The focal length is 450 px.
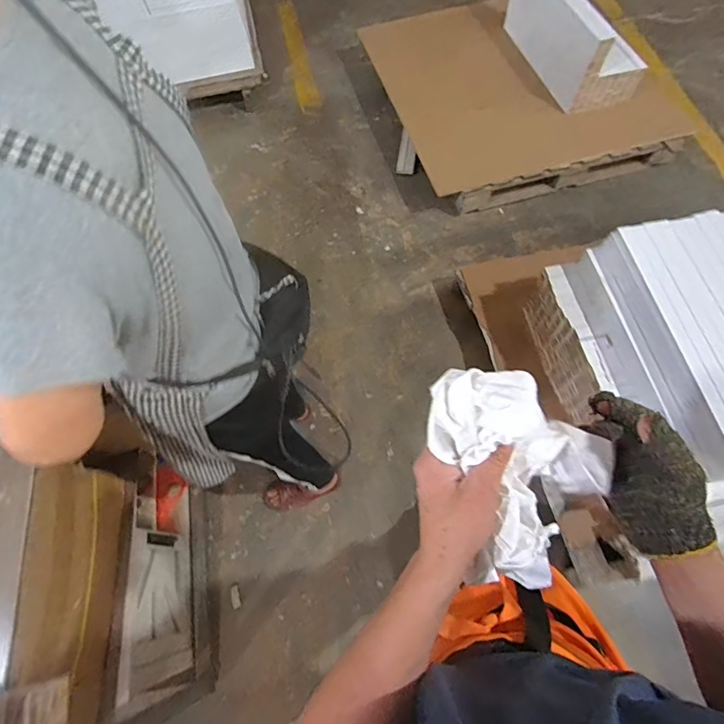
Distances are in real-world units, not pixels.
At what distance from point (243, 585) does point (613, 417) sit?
4.002ft

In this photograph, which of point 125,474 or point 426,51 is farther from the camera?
point 426,51

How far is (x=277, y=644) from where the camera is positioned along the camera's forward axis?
1.297 m

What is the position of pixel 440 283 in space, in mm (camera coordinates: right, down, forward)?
(317, -319, 1811)

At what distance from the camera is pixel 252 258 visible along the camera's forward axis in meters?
0.771

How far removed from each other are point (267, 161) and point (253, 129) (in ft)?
0.598

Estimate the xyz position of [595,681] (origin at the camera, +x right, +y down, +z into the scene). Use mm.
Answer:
(201, 275, 385)

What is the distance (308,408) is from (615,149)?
6.599 feet

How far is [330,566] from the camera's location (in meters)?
1.378

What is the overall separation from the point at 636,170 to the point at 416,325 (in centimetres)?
150.5

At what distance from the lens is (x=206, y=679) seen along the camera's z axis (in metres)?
1.213

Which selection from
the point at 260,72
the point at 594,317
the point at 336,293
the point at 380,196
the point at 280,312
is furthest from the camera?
the point at 260,72

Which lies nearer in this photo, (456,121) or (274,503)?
(274,503)

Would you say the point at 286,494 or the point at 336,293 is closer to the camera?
the point at 286,494

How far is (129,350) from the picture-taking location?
1.636 feet

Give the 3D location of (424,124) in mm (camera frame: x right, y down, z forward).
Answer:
(326, -1240, 2335)

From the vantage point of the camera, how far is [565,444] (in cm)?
38.0

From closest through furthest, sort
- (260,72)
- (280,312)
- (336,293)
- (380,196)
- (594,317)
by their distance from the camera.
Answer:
1. (280,312)
2. (594,317)
3. (336,293)
4. (380,196)
5. (260,72)

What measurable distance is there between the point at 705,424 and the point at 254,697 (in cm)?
140.1

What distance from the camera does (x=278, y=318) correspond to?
2.406ft

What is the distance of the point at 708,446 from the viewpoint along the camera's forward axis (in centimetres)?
113.1

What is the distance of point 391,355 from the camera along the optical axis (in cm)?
168.2

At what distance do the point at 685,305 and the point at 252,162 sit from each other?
71.96 inches
